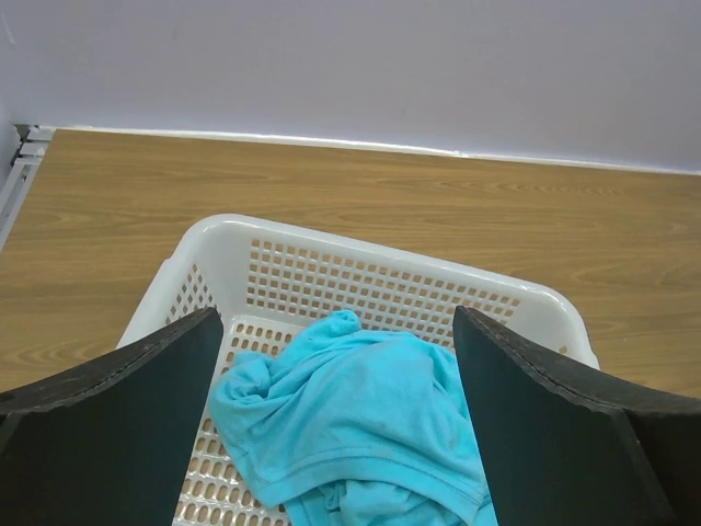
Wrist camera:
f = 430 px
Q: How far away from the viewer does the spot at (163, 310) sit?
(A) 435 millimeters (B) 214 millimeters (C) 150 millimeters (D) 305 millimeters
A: D
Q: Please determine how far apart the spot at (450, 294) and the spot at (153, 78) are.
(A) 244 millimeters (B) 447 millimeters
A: B
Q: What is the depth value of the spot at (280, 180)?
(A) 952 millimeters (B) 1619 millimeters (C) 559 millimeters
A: C
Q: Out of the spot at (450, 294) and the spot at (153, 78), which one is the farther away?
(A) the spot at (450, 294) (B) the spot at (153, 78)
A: B
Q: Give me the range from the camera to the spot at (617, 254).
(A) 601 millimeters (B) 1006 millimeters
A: A
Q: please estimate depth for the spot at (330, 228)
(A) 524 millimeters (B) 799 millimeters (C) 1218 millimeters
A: A
